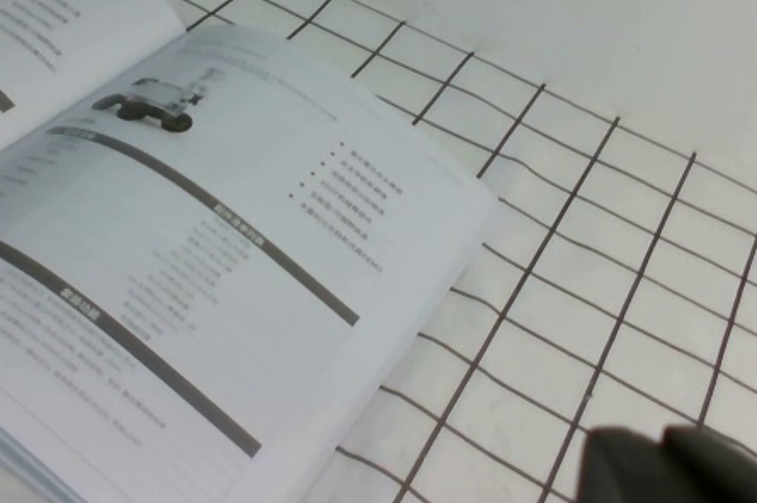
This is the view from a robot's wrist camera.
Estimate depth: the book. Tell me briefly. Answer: Close to 428 millimetres.
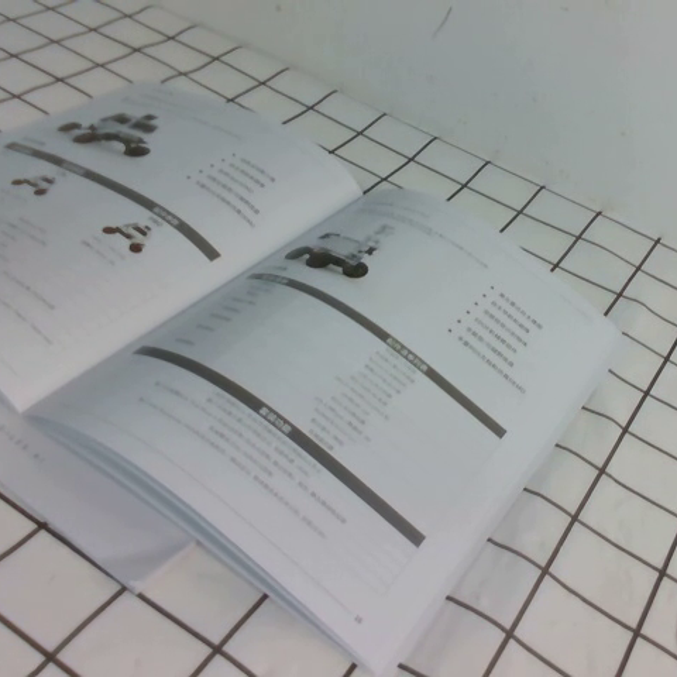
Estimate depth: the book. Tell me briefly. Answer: Close to 426 millimetres.
